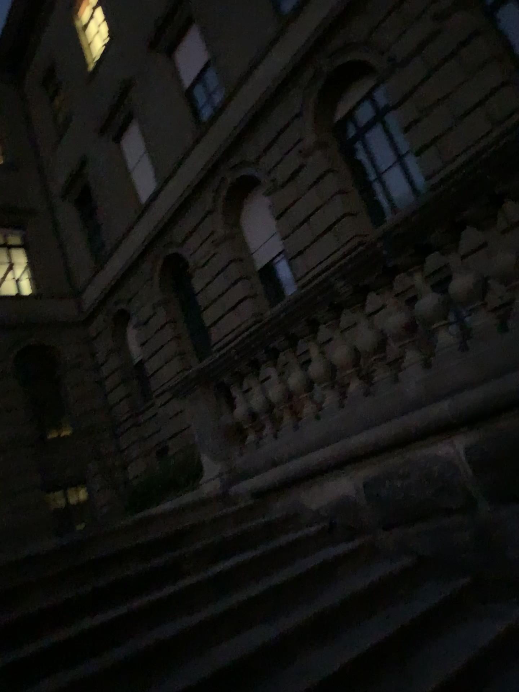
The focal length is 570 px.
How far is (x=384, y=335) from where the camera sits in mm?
3809

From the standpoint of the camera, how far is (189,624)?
284 centimetres

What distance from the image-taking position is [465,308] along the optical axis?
130 inches

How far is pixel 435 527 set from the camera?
3.31 metres

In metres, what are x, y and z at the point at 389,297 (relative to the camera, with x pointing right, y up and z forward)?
(0.85, 0.27, 3.72)

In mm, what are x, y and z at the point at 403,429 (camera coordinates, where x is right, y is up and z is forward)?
(855, -539, 3393)

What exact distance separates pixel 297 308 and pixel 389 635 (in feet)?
7.42

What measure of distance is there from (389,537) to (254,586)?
91cm

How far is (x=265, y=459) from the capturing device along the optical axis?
15.3 ft

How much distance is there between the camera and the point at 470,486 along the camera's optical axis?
10.3 ft

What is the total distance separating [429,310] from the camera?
350 cm

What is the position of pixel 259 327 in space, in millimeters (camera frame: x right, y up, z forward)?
(11, 93, 4609)

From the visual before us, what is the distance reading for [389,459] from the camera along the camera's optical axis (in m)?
3.59

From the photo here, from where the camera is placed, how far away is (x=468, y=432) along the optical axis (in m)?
3.14
